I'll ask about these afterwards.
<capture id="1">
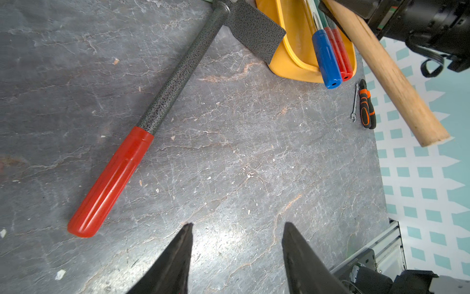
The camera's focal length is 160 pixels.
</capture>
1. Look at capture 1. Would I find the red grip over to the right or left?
left
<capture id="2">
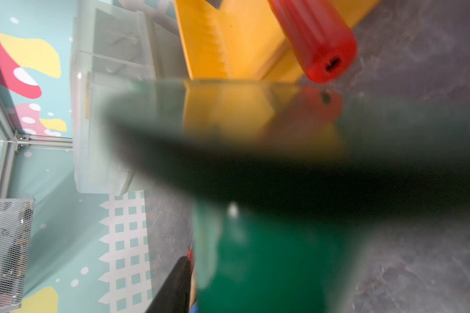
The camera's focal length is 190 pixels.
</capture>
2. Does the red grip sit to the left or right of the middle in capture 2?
right
